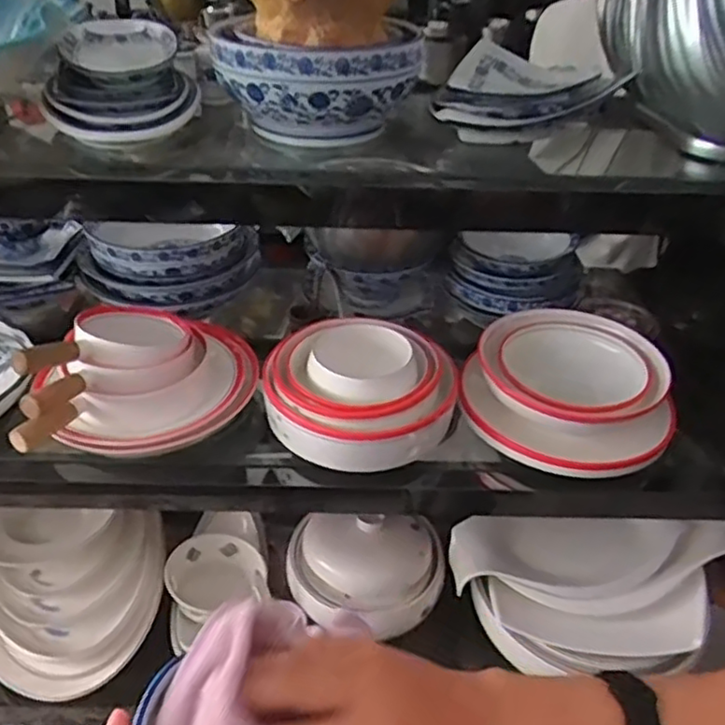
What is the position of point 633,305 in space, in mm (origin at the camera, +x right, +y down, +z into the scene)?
(469, -99, 1158)

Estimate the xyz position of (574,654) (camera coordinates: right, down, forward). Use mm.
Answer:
(284, 391, 898)

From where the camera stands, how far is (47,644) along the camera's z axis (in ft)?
3.174

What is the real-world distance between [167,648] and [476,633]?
462 mm

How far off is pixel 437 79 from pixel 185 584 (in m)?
1.819

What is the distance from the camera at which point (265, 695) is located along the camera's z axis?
0.350 metres

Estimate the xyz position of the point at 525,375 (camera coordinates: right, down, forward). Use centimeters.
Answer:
(21.9, 1.7, 90.2)

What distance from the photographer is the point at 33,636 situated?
0.974 metres

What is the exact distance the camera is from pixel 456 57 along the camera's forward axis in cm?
223.2

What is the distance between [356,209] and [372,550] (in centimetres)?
52.3

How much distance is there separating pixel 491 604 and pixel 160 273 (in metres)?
0.708

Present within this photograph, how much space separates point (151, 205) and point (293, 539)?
1.116 metres

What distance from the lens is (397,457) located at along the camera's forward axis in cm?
82.1

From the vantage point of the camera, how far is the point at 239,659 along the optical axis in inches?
13.55

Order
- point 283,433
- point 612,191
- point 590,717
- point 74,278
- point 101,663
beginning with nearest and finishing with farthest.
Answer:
1. point 590,717
2. point 612,191
3. point 283,433
4. point 101,663
5. point 74,278

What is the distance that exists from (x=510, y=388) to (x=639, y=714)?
1.543 ft

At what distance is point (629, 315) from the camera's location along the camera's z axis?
3.694 feet

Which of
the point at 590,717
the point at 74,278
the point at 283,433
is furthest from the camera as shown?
the point at 74,278

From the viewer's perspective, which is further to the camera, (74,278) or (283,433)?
(74,278)

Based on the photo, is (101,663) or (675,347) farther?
(675,347)

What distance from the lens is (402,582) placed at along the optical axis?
100.8 centimetres

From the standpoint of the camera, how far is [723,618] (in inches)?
50.56

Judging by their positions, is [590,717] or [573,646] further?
[573,646]
